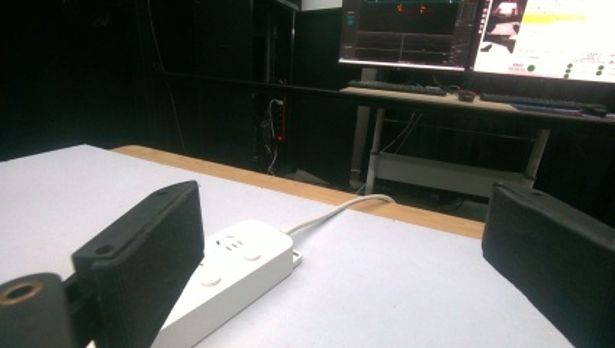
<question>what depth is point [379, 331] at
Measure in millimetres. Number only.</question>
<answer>244</answer>
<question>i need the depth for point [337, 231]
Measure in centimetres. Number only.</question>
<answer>38.4</answer>
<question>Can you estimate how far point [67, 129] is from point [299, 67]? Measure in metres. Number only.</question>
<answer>1.452</answer>
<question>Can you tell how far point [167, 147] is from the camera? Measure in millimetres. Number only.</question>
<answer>1653</answer>
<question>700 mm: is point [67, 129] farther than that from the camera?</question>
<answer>yes</answer>
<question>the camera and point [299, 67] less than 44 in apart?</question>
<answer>no</answer>
